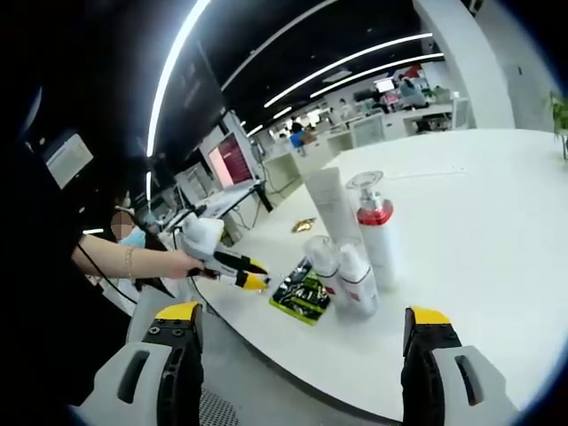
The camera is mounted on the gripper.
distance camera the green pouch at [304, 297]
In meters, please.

Approximately 0.298 m

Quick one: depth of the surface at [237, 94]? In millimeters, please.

Approximately 3596 mm

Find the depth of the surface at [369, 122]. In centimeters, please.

Approximately 161.9 cm

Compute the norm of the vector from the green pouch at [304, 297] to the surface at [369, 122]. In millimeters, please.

Approximately 1904 mm

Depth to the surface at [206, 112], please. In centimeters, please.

Approximately 56.5 cm

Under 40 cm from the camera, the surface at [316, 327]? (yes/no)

Yes

